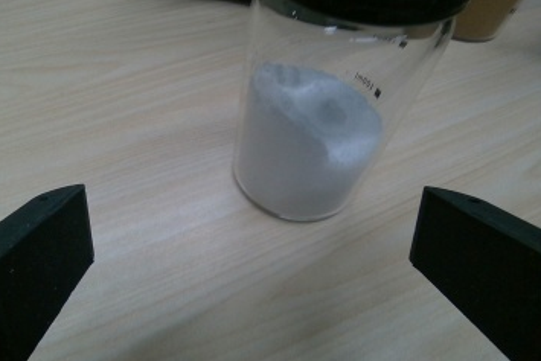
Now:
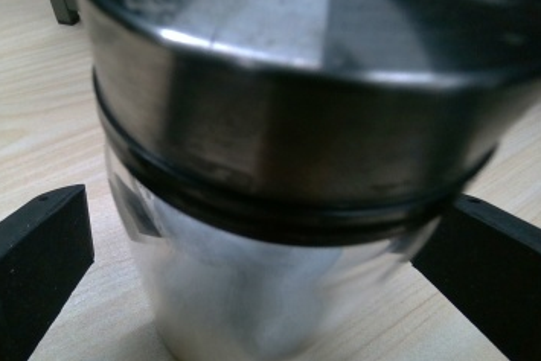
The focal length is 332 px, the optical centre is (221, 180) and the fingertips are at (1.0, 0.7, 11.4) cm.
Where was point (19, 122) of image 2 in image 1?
[114, 57]
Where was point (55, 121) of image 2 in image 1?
[142, 58]
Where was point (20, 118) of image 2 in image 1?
[115, 54]
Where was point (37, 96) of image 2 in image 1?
[127, 39]
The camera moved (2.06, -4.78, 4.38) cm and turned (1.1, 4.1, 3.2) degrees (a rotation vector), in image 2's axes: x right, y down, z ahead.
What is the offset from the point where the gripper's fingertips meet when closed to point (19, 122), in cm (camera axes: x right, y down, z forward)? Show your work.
In image 1: (114, 57)
Lens distortion: small
Corrected for the turn = (114, 57) rotated by (-1.1, -4.1, -3.2) degrees = (81, 68)
Disparity in x = 81 - 19 = 62 px
Pixels from centre = 81 - 221 = -140 px
Depth = (focal length * move right - pixels from centre * move ahead) / disparity = (332 * 2.06 - (-140) * 4.38) / 62 = (683.92 - (-613.2)) / 62 = 1297.12 / 62 = 20.9 cm
Right of the camera = (x - centre x) * depth / focal length = (19 - 221) * 20.9 / 332 = -12.7 cm
Down from the camera = (y - centre y) * depth / focal length = (122 - 180) * 20.9 / 332 = -3.7 cm
Offset = (right, down, depth) - fingertips = (-12.7, -3.7, 20.9) - (1.0, 0.7, 11.4) = (-13.7, -4.4, 9.5) cm
Between the fingers? no
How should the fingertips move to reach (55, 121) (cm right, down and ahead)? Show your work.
In image 1: (142, 58)
Lens distortion: small
Corrected for the turn = (142, 58) rotated by (-1.1, -4.1, -3.2) degrees = (110, 68)
Disparity in x = 110 - 55 = 55 px
Pixels from centre = 110 - 221 = -111 px
Depth = (focal length * move right - pixels from centre * move ahead) / disparity = (332 * 2.06 - (-111) * 4.38) / 55 = (683.92 - (-486.18)) / 55 = 1170.1 / 55 = 21.3 cm
Right of the camera = (x - centre x) * depth / focal length = (55 - 221) * 21.3 / 332 = -10.7 cm
Down from the camera = (y - centre y) * depth / focal length = (121 - 180) * 21.3 / 332 = -3.8 cm
Offset = (right, down, depth) - fingertips = (-10.7, -3.8, 21.3) - (1.0, 0.7, 11.4) = (-11.7, -4.5, 9.9) cm
Between the fingers? no
